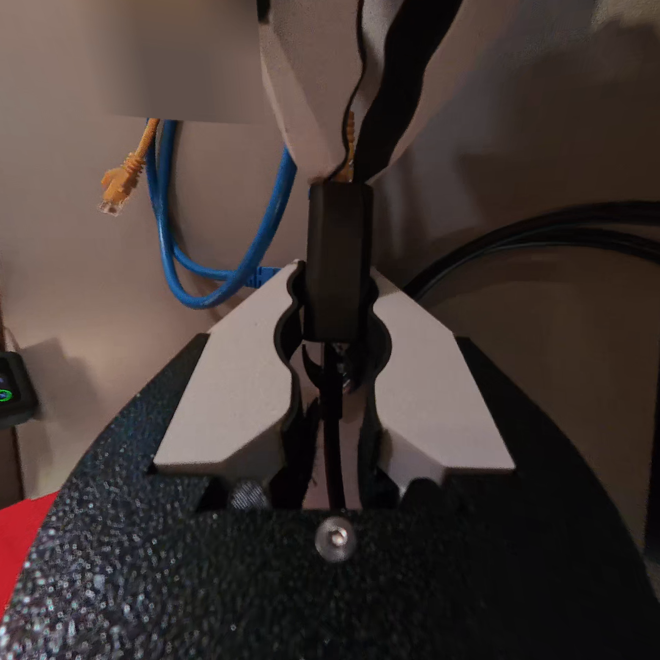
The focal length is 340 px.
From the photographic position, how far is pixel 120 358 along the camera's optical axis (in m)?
0.281

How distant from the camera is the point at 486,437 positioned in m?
0.070

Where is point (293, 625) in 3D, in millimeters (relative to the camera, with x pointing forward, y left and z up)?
(45, 5, -36)

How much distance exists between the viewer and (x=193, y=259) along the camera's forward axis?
0.215 meters

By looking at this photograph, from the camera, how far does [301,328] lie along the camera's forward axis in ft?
0.367

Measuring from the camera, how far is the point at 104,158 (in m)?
0.249

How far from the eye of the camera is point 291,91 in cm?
7.1

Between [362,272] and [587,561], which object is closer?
[587,561]

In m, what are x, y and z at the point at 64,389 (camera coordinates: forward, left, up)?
(0.347, 0.265, -0.055)

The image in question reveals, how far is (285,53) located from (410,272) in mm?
97

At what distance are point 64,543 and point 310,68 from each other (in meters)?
0.095

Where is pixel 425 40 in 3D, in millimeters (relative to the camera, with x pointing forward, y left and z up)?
(75, -23, 70)

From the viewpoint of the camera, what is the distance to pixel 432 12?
72mm

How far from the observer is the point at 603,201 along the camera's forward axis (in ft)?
0.349

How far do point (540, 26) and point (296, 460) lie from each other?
19.1 cm

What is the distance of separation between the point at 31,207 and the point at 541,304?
0.436m

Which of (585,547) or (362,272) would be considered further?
(362,272)

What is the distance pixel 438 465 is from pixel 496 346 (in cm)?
8.2

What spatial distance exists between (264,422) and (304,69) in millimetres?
74

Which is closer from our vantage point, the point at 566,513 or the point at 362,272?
the point at 566,513

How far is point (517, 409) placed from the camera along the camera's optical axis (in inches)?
2.98
